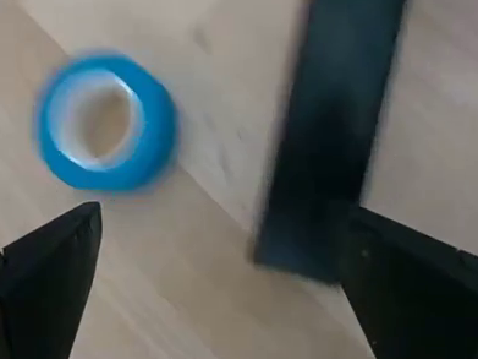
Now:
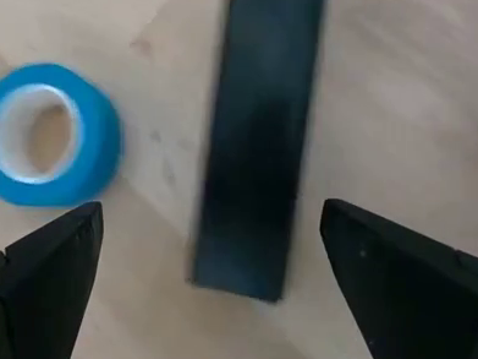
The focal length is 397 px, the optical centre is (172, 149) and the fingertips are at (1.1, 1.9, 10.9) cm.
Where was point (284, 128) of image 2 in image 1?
[352, 124]
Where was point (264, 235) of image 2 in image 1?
[325, 223]
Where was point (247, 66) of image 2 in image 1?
[321, 63]
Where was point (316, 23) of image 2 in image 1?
[397, 23]
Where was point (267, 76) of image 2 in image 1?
[340, 73]
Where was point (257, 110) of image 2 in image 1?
[324, 102]
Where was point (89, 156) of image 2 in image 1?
[146, 144]
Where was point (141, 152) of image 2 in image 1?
[196, 141]
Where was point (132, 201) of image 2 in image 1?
[188, 188]
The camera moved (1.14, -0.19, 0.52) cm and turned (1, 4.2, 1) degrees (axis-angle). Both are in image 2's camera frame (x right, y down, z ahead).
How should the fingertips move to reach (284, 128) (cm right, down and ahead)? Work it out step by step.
In image 1: (352, 124)
Lens distortion: small
Without the rotation = (352, 124) rotated by (-1, -4.2, -1) degrees = (317, 129)
Disparity in x = 317 - 284 = 33 px
Pixels from centre = 317 - 172 = 145 px
Depth = (focal length * move right - pixels from centre * move ahead) / disparity = (397 * 1.14 - 145 * 0.52) / 33 = (452.58 - 75.4) / 33 = 377.18 / 33 = 11.4 cm
Right of the camera = (x - centre x) * depth / focal length = (284 - 172) * 11.4 / 397 = 3.2 cm
Down from the camera = (y - centre y) * depth / focal length = (128 - 149) * 11.4 / 397 = -0.6 cm
From the fingertips = (right, down, depth) - fingertips = (3.2, -0.6, 11.4) - (1.1, 1.9, 10.9) = (2.1, -2.5, 0.5) cm
Would closing now pinch that exact spot? no
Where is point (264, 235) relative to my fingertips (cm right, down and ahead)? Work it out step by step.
In image 1: (325, 223)
Lens distortion: small
Without the rotation = (325, 223) rotated by (-1, -4.2, -1) degrees = (294, 226)
Disparity in x = 294 - 264 = 30 px
Pixels from centre = 294 - 172 = 122 px
Depth = (focal length * move right - pixels from centre * move ahead) / disparity = (397 * 1.14 - 122 * 0.52) / 30 = (452.58 - 63.44) / 30 = 389.14 / 30 = 13.0 cm
Right of the camera = (x - centre x) * depth / focal length = (264 - 172) * 13.0 / 397 = 3.0 cm
Down from the camera = (y - centre y) * depth / focal length = (235 - 149) * 13.0 / 397 = 2.8 cm
From the fingertips = (right, down, depth) - fingertips = (3.0, 2.8, 13.0) - (1.1, 1.9, 10.9) = (1.9, 0.9, 2.1) cm
Would closing now pinch that exact spot? no
